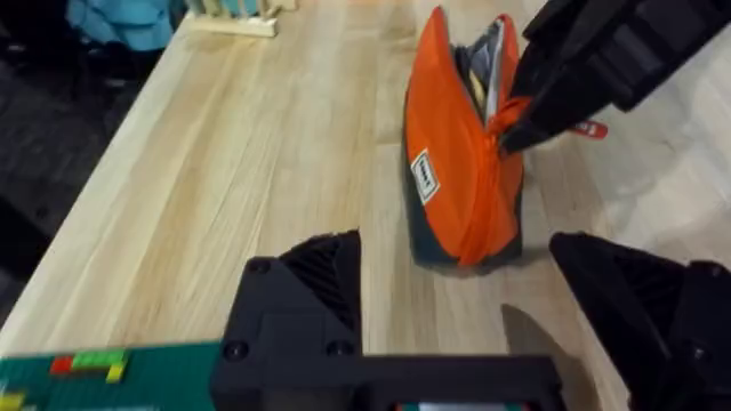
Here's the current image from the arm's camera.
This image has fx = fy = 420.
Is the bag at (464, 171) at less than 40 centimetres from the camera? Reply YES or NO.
YES
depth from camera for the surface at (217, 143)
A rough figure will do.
41 centimetres
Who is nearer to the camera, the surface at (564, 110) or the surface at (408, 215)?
The surface at (564, 110)
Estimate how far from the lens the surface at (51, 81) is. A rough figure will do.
218 centimetres
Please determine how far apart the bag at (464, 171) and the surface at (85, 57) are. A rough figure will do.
238 centimetres
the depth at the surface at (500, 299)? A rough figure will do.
29 centimetres
